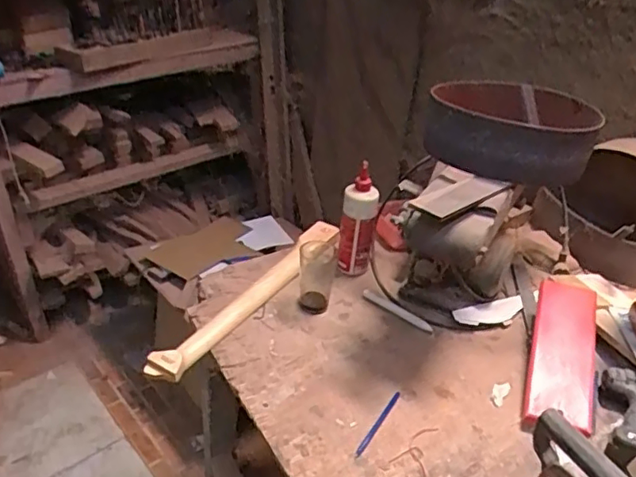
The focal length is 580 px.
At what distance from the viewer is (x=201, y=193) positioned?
89.07 inches

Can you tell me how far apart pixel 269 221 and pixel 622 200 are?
41.29 inches

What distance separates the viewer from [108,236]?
2050 mm

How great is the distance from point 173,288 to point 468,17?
106.7 centimetres

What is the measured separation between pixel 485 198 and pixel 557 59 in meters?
0.621

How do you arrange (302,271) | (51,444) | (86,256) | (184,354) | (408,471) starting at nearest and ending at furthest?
(408,471), (184,354), (302,271), (51,444), (86,256)

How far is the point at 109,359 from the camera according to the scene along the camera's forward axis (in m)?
1.954

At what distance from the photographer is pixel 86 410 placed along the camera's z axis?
1708 mm

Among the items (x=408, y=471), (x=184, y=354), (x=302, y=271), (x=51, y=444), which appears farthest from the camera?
(x=51, y=444)

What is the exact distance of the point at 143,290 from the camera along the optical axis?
2022 millimetres

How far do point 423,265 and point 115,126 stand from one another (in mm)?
1207

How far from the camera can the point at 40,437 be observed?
5.388 ft

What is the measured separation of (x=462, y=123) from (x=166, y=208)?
1.492 meters

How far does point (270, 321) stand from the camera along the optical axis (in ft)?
3.457

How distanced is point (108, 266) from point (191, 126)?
57.4cm

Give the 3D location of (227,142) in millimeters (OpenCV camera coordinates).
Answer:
(-319, -341, 2047)

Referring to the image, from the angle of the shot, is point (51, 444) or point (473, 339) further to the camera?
point (51, 444)

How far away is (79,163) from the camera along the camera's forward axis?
1.847m

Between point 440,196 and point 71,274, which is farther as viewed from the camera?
point 71,274

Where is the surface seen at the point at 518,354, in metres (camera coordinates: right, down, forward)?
(0.350, 0.203, 1.010)

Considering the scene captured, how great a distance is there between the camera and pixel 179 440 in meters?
1.649

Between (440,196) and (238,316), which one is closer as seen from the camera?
(440,196)

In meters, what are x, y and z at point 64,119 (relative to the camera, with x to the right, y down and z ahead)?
(-0.743, -0.350, 1.695)
